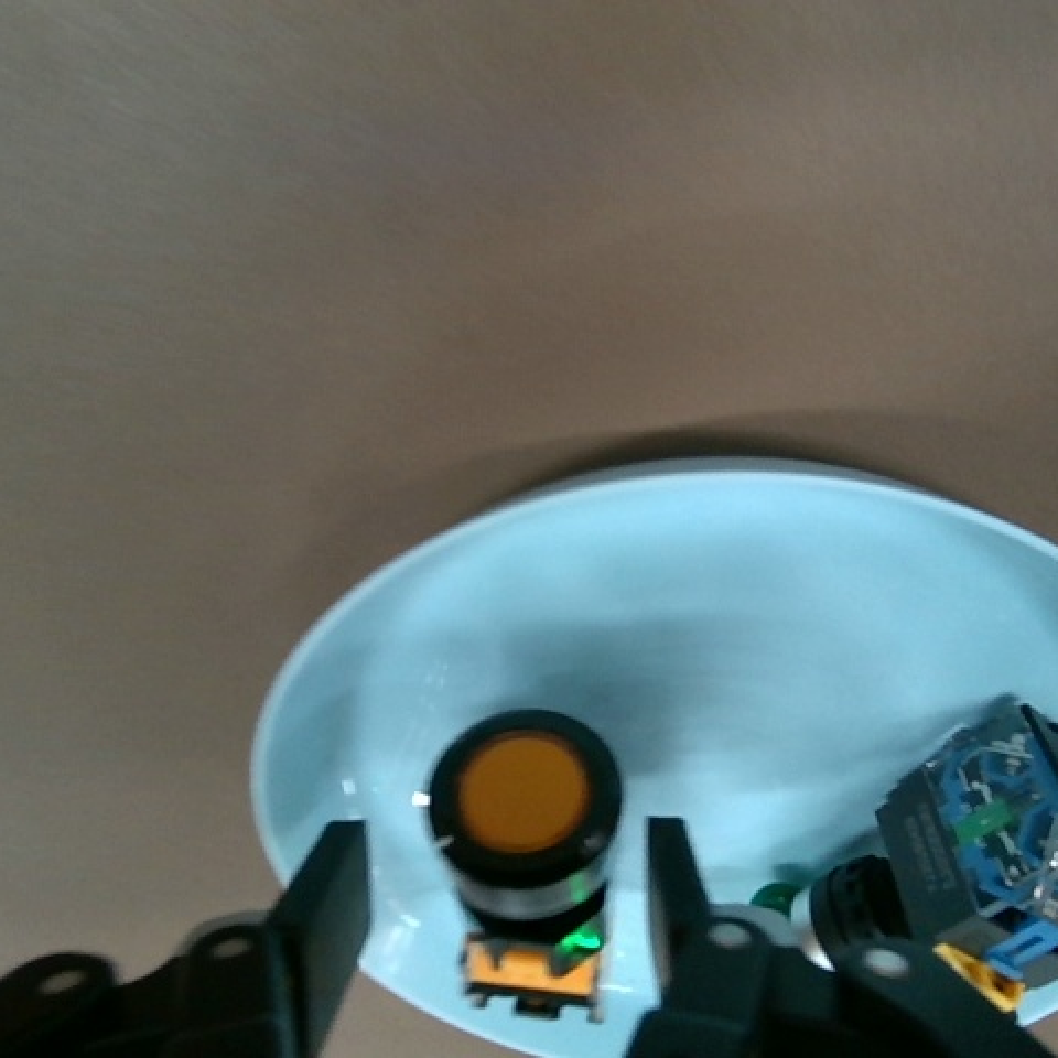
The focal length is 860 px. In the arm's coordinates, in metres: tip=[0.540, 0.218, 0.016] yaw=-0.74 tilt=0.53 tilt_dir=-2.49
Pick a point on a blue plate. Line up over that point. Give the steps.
Blue plate: pixel (732, 596)
Going straight down, the gripper lands at: (508, 861)
Offset right in the picture ≈ 0.040 m
Offset up in the picture ≈ 0.048 m
Picture right, in the arm's axes = (cos(yaw), sin(yaw)) = (cos(-0.74), sin(-0.74)) = (0.738, -0.674)
Picture up, in the arm's axes = (-sin(yaw), cos(yaw)) = (0.674, 0.738)
Move = offset right × picture right + offset up × picture up = 0.040 × (0.738, -0.674) + 0.048 × (0.674, 0.738) = (0.062, 0.008) m
Goal = tip + move = (0.540, 0.218) + (0.062, 0.008) = (0.602, 0.226) m
Distance to move = √(0.062² + 0.008²) = 0.063 m
Already lined up (within 0.02 m)? 0.063 ≥ 0.02, so no
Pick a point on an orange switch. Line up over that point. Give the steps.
Orange switch: pixel (523, 805)
Going straight down, the gripper lands at: (508, 861)
Offset right in the picture ≈ 0.005 m
Offset up in the picture ≈ 0.023 m
Picture right, in the arm's axes = (cos(yaw), sin(yaw)) = (cos(-0.74), sin(-0.74)) = (0.738, -0.674)
Picture up, in the arm's axes = (-sin(yaw), cos(yaw)) = (0.674, 0.738)
Move = offset right × picture right + offset up × picture up = 0.005 × (0.738, -0.674) + 0.023 × (0.674, 0.738) = (0.019, 0.014) m
Goal = tip + move = (0.540, 0.218) + (0.019, 0.014) = (0.559, 0.232) m
Distance to move = √(0.019² + 0.014²) = 0.024 m
Already lined up (within 0.02 m)? 0.024 ≥ 0.02, so no
